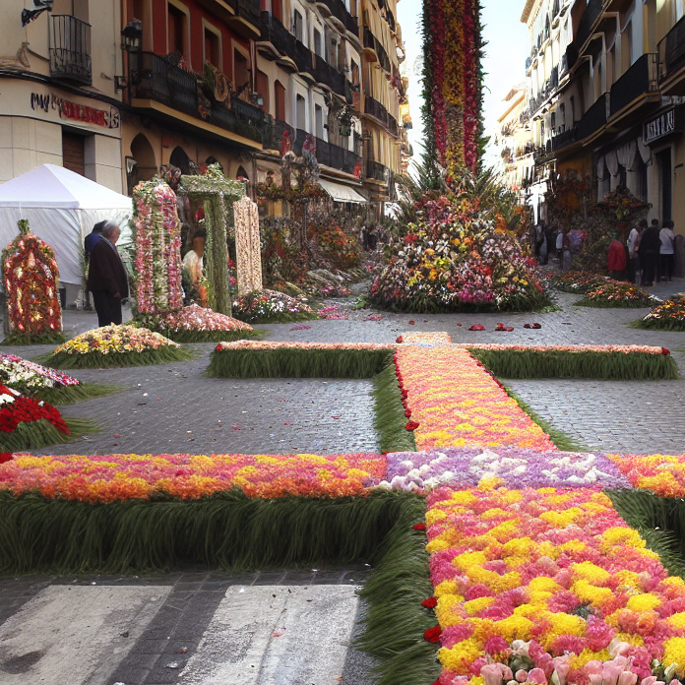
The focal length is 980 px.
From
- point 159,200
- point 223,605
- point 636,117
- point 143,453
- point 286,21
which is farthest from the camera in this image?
point 286,21

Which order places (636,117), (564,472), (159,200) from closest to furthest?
(564,472), (159,200), (636,117)

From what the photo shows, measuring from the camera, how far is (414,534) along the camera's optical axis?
3805mm

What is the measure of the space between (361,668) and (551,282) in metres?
20.3

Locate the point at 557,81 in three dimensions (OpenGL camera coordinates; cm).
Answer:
(1054, 1280, -4783)

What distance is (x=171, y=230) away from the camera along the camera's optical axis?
485 inches

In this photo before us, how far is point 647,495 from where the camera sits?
4.18 meters

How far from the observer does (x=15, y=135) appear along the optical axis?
58.4ft

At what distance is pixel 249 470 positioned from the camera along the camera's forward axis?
4.46 meters

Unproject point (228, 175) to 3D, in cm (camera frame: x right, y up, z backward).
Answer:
(-340, 500, -2943)

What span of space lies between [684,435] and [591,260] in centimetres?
1846

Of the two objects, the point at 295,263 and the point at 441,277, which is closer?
the point at 441,277

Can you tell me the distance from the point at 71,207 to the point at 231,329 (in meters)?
4.64

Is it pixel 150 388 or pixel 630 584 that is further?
pixel 150 388

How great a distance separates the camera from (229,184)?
1464cm

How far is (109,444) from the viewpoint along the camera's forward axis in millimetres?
6311

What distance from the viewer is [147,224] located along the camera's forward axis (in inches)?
480

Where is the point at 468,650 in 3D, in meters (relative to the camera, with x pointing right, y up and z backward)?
(0.34, -0.83, -2.66)

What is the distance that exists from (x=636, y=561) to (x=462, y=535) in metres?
0.64

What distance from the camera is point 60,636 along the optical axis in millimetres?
3337

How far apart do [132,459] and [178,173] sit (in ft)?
45.5

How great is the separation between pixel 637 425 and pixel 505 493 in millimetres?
3015

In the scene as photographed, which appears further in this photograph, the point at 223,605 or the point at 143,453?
the point at 143,453
